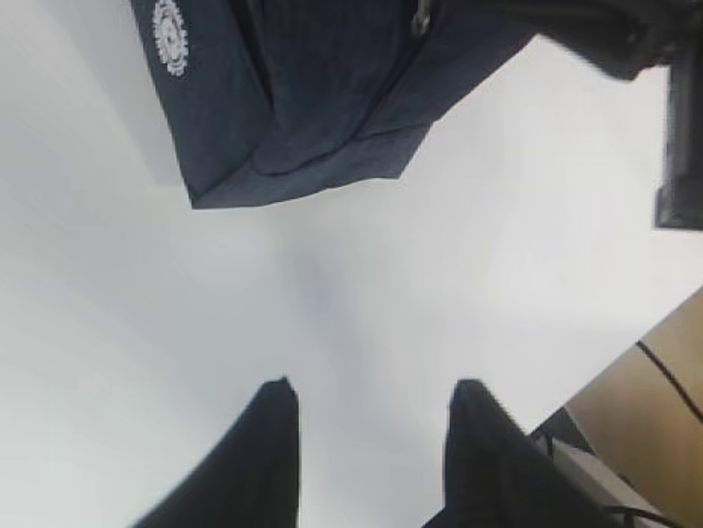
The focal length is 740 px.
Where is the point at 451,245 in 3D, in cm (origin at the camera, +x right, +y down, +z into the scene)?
(6.0, -1.1, 43.9)

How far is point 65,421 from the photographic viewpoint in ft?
1.274

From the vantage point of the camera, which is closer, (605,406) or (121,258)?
(121,258)

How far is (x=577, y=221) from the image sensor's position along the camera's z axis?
459mm

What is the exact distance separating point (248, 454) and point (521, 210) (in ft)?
1.248

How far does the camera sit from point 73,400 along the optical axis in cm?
38.9

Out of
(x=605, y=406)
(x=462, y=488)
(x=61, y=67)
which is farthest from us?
(x=605, y=406)

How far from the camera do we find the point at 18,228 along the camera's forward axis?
0.386 meters

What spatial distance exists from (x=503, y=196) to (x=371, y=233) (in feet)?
0.282

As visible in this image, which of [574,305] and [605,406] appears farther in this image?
[605,406]

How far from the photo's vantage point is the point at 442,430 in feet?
1.424

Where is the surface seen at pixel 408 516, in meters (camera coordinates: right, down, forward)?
(0.032, 0.143, 0.428)

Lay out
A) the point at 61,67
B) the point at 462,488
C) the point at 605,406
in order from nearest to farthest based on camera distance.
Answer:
1. the point at 462,488
2. the point at 61,67
3. the point at 605,406

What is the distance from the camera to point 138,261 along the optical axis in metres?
0.398

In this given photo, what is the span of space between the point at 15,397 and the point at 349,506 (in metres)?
0.185

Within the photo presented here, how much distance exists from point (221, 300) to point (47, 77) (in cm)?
14.8

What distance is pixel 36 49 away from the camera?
391mm

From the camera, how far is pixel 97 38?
0.397m

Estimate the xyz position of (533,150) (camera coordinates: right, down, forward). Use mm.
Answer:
(112, -70, 454)

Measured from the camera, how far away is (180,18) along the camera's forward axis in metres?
0.304

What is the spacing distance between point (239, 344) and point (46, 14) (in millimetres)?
203

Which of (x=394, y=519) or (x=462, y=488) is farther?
(x=394, y=519)

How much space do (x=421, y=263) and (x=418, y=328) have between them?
0.124 ft
